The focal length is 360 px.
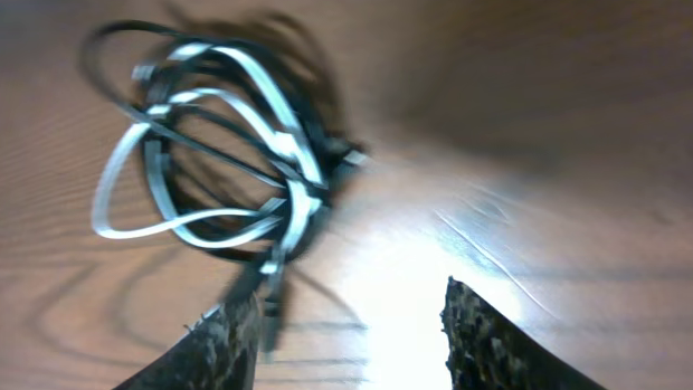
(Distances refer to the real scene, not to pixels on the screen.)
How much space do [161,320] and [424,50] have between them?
22.0cm

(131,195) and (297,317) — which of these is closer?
(297,317)

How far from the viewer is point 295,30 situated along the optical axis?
0.547ft

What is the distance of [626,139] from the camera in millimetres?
132

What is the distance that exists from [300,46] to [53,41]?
0.170 m

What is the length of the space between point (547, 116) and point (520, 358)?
0.109 m

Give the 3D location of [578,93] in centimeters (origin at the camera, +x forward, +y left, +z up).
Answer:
(13.5, -8.6, 3.8)

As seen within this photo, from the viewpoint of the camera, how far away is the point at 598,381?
0.149 meters

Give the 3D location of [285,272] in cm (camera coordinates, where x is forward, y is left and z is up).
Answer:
(19.1, 3.2, -4.1)

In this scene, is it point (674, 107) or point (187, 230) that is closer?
point (674, 107)

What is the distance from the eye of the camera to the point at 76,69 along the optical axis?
217mm

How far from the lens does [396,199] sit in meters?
0.165

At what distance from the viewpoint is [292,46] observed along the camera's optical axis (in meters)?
0.169

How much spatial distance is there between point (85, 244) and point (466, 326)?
26.0cm

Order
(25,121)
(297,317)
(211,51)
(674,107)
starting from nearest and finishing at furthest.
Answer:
1. (674,107)
2. (211,51)
3. (297,317)
4. (25,121)

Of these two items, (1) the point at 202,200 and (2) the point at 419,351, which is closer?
(2) the point at 419,351

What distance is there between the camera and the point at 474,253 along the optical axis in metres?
0.157

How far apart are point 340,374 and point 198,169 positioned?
5.30 inches

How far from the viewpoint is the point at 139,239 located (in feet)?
0.734

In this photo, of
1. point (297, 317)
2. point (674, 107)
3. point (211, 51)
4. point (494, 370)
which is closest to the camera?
point (494, 370)

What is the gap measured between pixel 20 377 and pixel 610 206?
43.0cm

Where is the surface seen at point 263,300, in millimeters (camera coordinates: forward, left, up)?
(199, 46, -58)

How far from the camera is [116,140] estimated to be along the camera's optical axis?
0.216m
